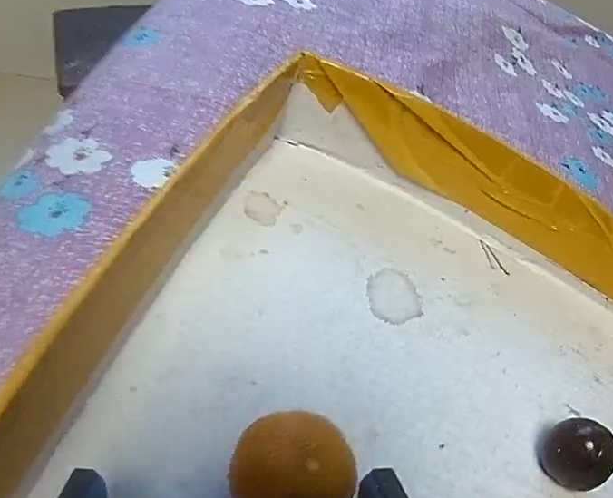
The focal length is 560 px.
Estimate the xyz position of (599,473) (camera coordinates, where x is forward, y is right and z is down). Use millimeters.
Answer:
(158, 101, 70)

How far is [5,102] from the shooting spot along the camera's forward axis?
1342 millimetres

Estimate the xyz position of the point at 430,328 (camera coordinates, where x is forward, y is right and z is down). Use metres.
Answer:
(0.192, 0.044, 0.027)

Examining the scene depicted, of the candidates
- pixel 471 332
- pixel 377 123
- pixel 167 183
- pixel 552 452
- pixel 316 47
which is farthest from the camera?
pixel 316 47

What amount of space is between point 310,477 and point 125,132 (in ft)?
0.521

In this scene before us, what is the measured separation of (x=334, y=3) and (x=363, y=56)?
0.228 feet

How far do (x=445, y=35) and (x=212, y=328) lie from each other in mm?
294

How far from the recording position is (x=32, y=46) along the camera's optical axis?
1.339 meters

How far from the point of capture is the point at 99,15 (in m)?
0.805

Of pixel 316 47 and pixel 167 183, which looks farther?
pixel 316 47

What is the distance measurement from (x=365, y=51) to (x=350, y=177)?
133 millimetres

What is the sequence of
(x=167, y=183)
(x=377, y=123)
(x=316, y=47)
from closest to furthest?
(x=167, y=183)
(x=377, y=123)
(x=316, y=47)

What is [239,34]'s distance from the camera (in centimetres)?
29.1

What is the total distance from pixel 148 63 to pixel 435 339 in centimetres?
18.6

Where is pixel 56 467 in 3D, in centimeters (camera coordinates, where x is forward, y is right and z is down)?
(12.2, -6.3, 5.4)

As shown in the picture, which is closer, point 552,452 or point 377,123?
point 552,452

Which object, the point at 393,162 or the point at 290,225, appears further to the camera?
the point at 393,162

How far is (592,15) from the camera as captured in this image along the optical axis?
109.0 centimetres

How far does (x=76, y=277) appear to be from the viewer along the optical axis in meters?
0.164

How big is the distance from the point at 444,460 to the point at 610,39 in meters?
0.569

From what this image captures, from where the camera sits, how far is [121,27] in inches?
31.15

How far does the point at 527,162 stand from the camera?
21.2 cm

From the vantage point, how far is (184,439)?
0.140 metres
